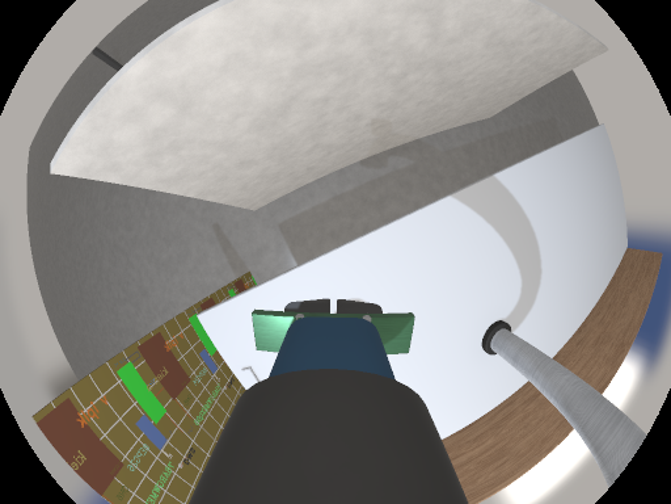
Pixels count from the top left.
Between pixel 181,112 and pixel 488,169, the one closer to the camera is pixel 181,112.
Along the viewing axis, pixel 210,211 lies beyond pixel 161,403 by 3 feet.
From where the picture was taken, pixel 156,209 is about 4 feet away.
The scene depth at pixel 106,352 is 4 feet.
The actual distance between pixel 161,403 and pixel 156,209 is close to 5 feet.
